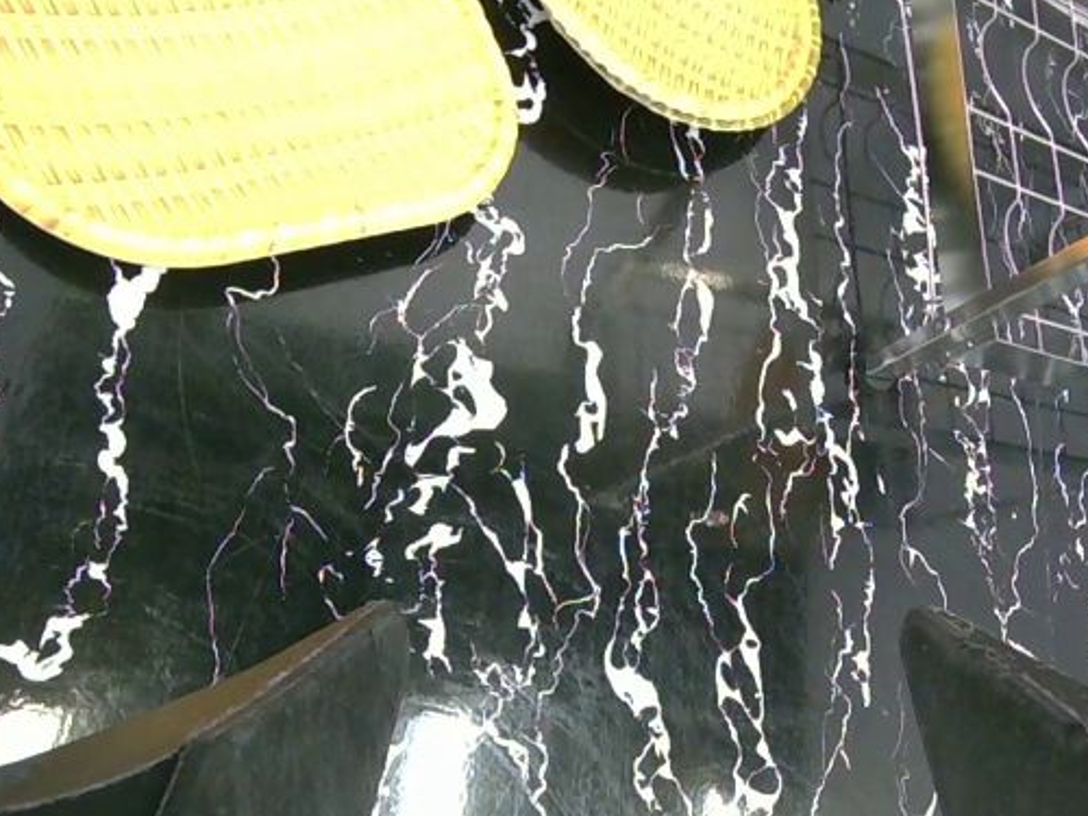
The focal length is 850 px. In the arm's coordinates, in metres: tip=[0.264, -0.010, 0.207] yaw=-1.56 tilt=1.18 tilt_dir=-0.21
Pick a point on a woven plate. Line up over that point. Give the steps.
Woven plate: at (714, 53)
Spot straight below the gripper: (413, 676)
Offset right in the image: about 0.114 m
Offset up in the image: about 0.312 m
Image right, in the arm's axes = (cos(yaw), sin(yaw)) = (cos(-1.56), sin(-1.56)) = (0.011, -1.000)
Image up, in the arm's axes = (-sin(yaw), cos(yaw)) = (1.000, 0.011)
Move = offset right * image right + offset up * image up = 0.114 * (0.011, -1.000) + 0.312 * (1.000, 0.011) = (0.313, -0.111) m
Goal = tip + move = (0.264, -0.010) + (0.313, -0.111) = (0.577, -0.121) m
Length of the move = sqrt(0.313^2 + (-0.111)^2) = 0.332 m
Already lined up (within 0.02 m)? 0.332 >= 0.02, so no
